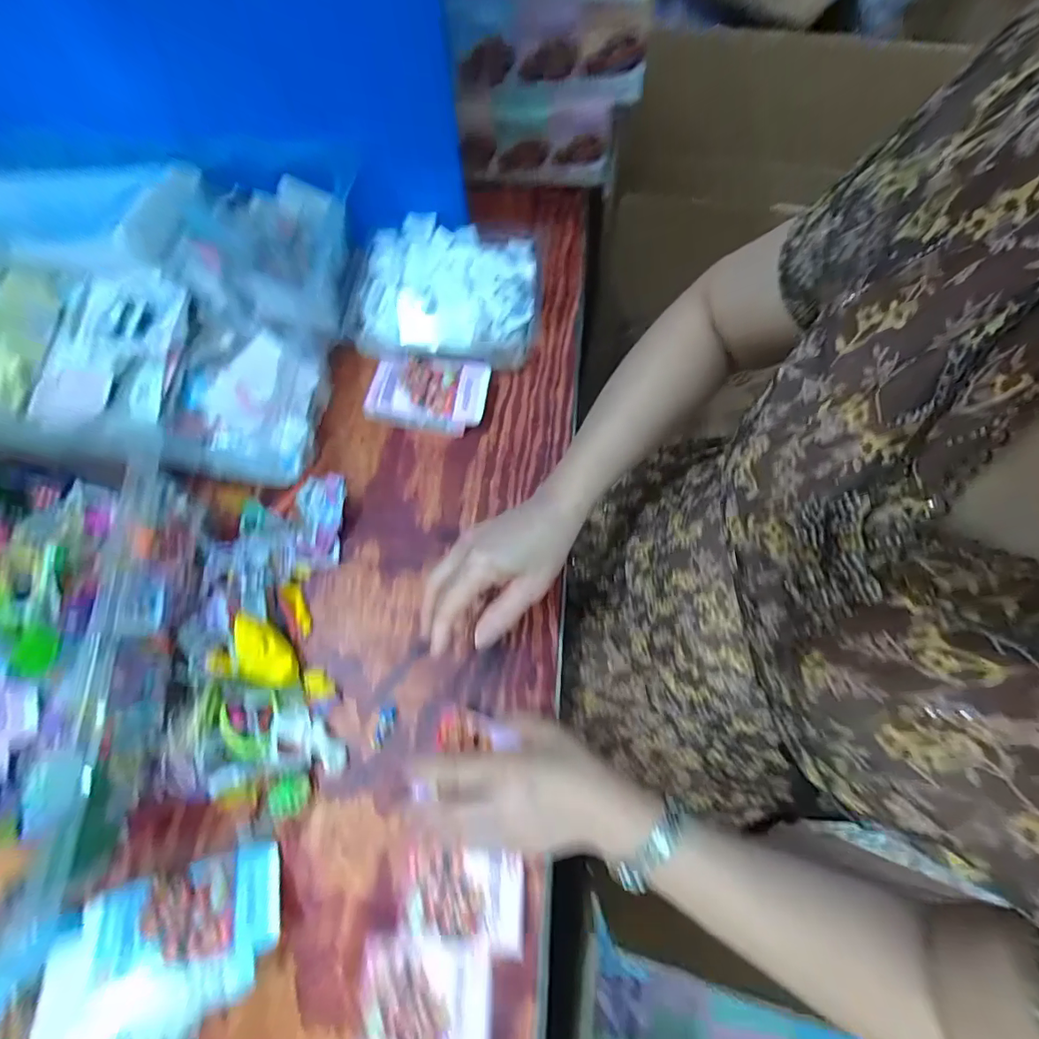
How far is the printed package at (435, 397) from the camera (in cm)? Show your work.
Endpoints: (369, 385), (486, 404)
Real span ≈ 12.6 cm
Span in pixels = √((486 - 369)² + (404 - 385)²) = 119 px
Focal length ≈ 500 px
Depth = focal length × real span / span in pixels = 500 × 12.6 / 119 = 52.9 cm
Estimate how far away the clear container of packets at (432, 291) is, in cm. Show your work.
Endpoints: (350, 298), (541, 298)
Real span ≈ 21.7 cm
Span in pixels = 541 - 350 = 191 px
Depth = focal length × real span / span in pixels = 500 × 21.7 / 191 = 56.8 cm
